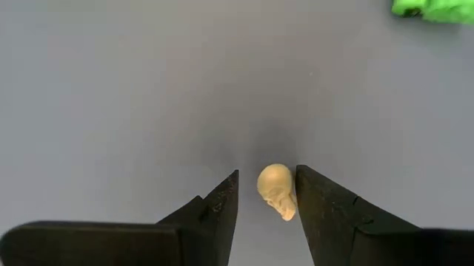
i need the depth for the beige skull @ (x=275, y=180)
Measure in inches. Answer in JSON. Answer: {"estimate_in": 4.0}
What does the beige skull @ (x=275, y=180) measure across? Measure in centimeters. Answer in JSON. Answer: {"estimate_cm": 1.3}
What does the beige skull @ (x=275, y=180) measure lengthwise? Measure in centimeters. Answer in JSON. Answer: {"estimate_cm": 2.0}
